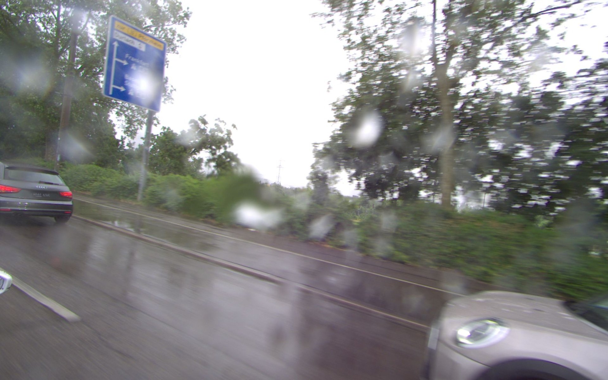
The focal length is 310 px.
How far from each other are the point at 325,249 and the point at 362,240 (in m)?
1.14

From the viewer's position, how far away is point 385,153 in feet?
36.2

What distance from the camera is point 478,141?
10201mm

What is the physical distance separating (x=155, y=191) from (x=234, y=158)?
11.4m

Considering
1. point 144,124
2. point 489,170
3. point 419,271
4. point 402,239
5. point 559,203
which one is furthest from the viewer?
point 144,124

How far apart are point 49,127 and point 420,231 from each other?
26.0 meters

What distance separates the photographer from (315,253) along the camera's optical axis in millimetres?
8537

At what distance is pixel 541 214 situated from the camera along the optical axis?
9137mm

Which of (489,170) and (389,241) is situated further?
(489,170)

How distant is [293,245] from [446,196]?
5.09 metres

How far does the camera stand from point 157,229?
1395 centimetres

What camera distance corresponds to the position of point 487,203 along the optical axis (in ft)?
34.2

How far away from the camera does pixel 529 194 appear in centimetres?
971

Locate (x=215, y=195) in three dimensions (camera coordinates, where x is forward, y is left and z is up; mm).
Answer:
(12968, 3736, 108)

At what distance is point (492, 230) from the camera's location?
806 cm

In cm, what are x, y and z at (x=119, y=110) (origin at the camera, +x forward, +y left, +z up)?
(2398, 1424, 650)

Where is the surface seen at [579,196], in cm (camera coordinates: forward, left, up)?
(886, -777, 5)

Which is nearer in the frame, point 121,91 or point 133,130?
point 121,91

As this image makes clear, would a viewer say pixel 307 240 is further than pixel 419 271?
Yes

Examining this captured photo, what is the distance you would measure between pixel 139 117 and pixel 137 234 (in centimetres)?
2123

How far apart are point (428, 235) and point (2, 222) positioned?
1024 cm

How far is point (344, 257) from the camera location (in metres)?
8.37

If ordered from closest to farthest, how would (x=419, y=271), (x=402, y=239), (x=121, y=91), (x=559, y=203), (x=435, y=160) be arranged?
(x=419, y=271)
(x=402, y=239)
(x=559, y=203)
(x=435, y=160)
(x=121, y=91)
